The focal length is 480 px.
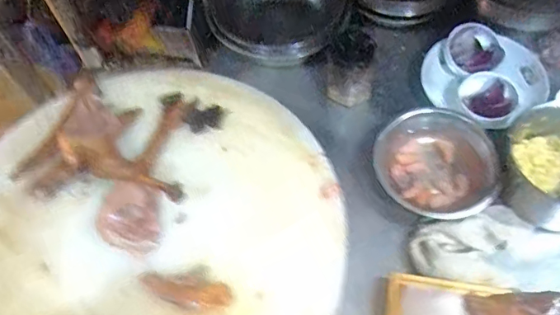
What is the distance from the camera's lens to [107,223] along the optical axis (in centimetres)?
52.1

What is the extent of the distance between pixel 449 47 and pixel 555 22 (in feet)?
0.584

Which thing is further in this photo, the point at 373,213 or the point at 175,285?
the point at 373,213

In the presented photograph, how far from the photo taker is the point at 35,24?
3.151 ft

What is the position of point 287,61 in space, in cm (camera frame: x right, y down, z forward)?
(1.2, -15.0, 75.4)

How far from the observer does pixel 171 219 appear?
53.9cm

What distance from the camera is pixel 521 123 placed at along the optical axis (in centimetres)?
63.7

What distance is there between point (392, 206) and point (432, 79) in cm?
23.5

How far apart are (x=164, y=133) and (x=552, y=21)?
0.623 m

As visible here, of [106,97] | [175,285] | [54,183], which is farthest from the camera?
[106,97]

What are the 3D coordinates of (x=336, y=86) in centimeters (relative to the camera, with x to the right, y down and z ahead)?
(8.7, -10.8, 73.3)

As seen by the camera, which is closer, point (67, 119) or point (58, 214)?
point (58, 214)

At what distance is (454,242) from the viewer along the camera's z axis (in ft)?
1.945

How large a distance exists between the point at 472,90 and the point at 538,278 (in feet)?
0.916

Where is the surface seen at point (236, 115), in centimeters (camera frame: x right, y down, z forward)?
(-5.5, -5.3, 60.9)

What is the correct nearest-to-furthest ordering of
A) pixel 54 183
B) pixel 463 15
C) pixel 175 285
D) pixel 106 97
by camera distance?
pixel 175 285
pixel 54 183
pixel 106 97
pixel 463 15

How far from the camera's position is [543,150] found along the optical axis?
24.98 inches

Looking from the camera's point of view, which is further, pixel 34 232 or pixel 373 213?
pixel 373 213

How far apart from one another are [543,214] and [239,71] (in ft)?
1.632

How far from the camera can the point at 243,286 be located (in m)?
0.505

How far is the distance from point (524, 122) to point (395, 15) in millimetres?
263

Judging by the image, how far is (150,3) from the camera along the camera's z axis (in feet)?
2.311

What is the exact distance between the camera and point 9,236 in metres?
0.540
